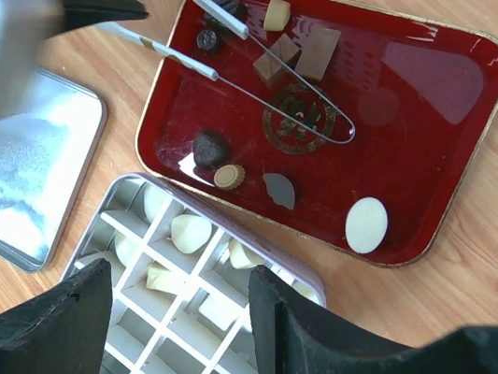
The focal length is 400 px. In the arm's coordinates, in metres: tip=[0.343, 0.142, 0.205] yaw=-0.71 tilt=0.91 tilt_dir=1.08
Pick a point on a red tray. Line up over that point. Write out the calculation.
Red tray: at (418, 75)
Going straight down, the gripper lands at: (242, 248)
Offset right in the picture: about 0.122 m
Offset up in the picture: about 0.123 m
Picture right, in the arm's axes = (cos(yaw), sin(yaw)) = (cos(-0.71), sin(-0.71)) = (0.758, -0.652)
Picture up, in the arm's axes = (-sin(yaw), cos(yaw)) = (0.652, 0.758)
Move = offset right * picture right + offset up * picture up = 0.122 * (0.758, -0.652) + 0.123 * (0.652, 0.758) = (0.173, 0.014) m
New position = tip + move = (0.343, 0.142) + (0.173, 0.014) = (0.516, 0.156) m
Distance to move = sqrt(0.173^2 + 0.014^2) = 0.174 m
Lined up to begin with (within 0.02 m)? 0.174 >= 0.02, so no
